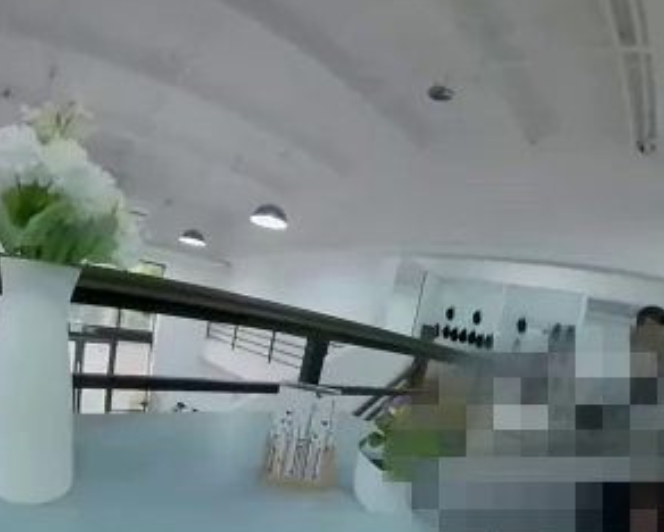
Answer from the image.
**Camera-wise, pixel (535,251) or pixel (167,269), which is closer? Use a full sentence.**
From the camera's viewpoint, the closer of pixel (535,251) and pixel (167,269) is pixel (535,251).

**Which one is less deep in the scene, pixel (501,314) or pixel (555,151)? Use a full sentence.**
Weighing pixel (501,314) against pixel (555,151) for camera distance, the nearer is pixel (555,151).

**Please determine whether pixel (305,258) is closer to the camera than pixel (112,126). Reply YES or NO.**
NO

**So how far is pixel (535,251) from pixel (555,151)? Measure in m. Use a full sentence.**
Going straight from pixel (535,251) to pixel (555,151) covers 1.2 m.

